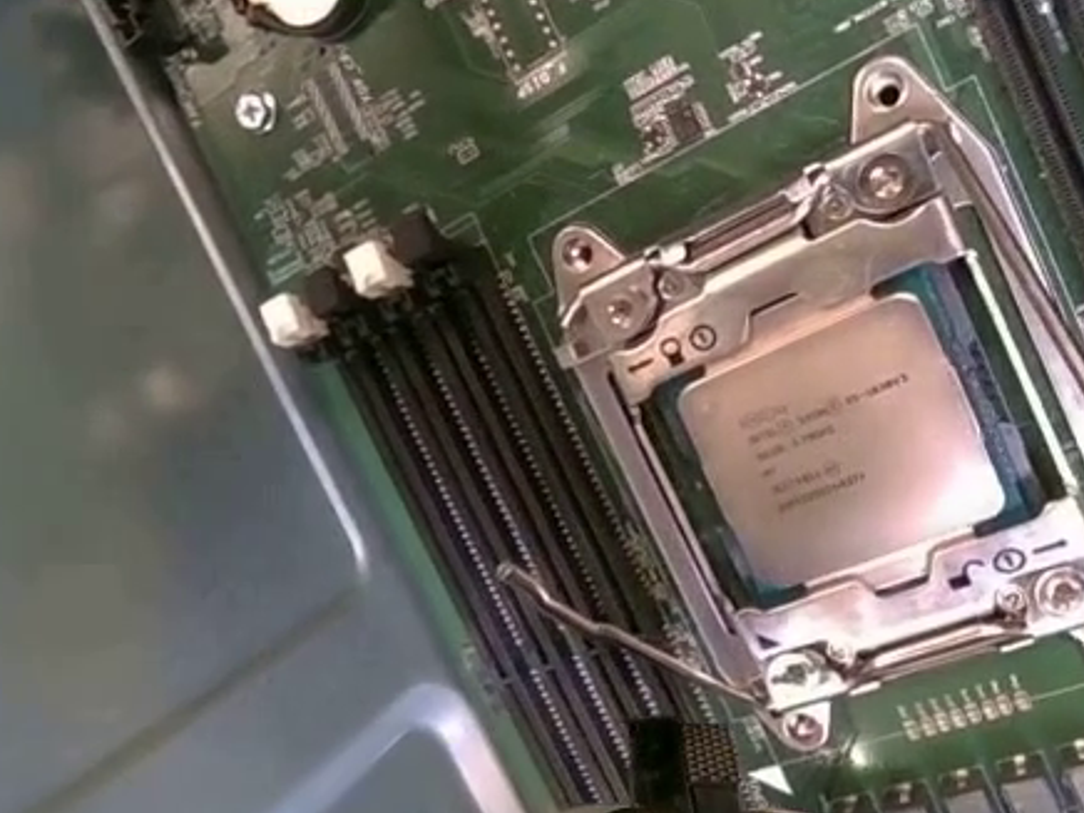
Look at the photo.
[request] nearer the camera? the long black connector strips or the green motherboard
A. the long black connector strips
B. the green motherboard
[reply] B. the green motherboard
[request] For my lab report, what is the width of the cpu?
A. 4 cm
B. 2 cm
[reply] A. 4 cm
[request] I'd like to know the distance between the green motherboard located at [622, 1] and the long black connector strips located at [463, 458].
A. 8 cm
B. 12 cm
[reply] A. 8 cm
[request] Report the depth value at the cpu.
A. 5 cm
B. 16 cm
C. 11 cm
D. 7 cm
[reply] B. 16 cm
